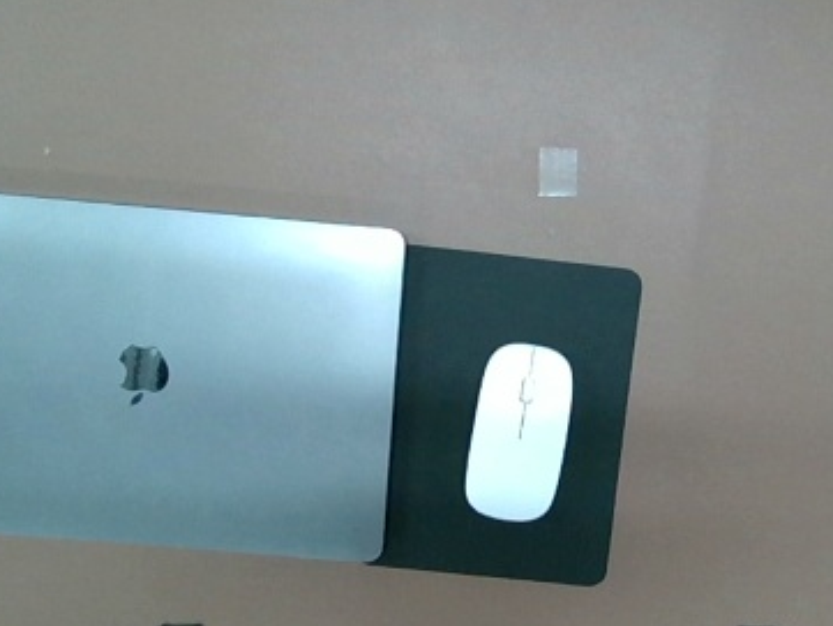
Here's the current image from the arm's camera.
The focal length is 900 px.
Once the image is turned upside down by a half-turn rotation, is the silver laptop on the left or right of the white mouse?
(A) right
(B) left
(A)
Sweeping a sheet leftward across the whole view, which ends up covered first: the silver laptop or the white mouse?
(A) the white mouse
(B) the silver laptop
(A)
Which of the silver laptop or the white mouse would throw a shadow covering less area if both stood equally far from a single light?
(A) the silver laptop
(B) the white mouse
(B)
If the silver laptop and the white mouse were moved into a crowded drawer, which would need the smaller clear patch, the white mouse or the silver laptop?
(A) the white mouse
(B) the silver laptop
(A)
